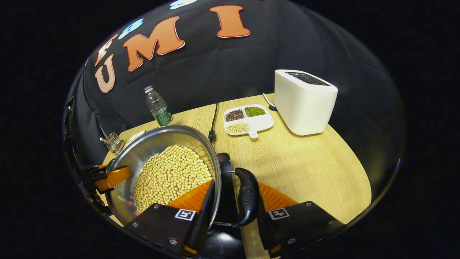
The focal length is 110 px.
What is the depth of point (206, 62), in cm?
40.2
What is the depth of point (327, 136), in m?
0.271
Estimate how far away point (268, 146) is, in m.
0.298
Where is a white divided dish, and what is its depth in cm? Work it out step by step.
Position in the image: (261, 122)
Opposite edges: (224, 125), (272, 118)
Size in the image = √((272 - 224)² + (125 - 118)²) = 49 px
Actual size ≈ 16.9 cm
Depth = focal length × actual size / size in the image = 110 × 16.9 / 49 = 37.9 cm
